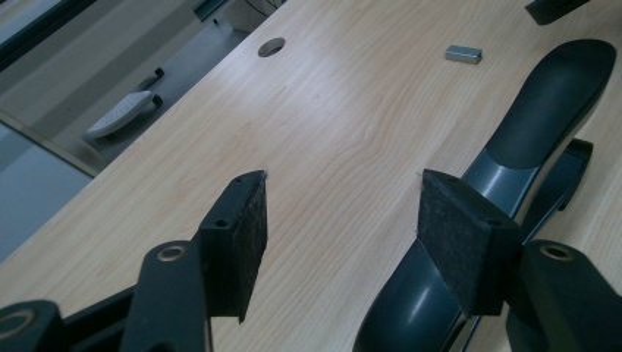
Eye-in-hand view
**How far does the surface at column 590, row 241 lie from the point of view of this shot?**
208 mm.

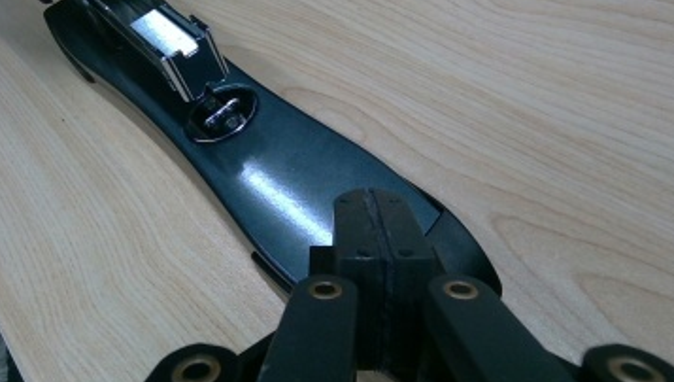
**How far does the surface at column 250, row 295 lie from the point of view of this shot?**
127 mm.

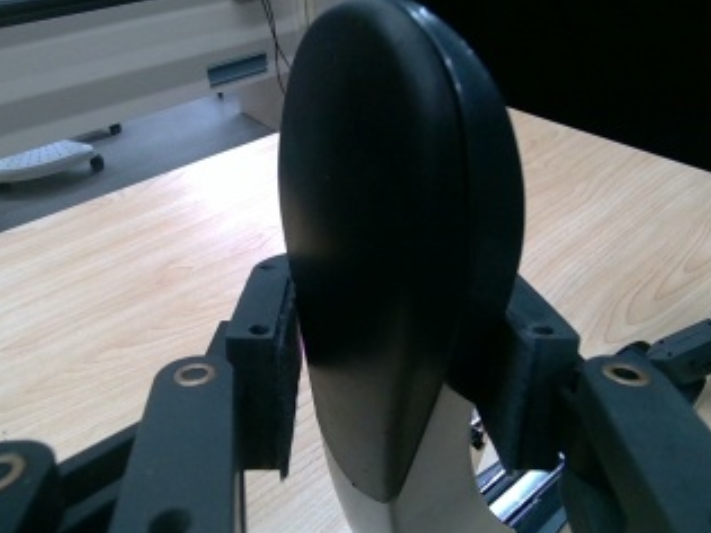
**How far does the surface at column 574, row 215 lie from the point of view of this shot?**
472 mm.

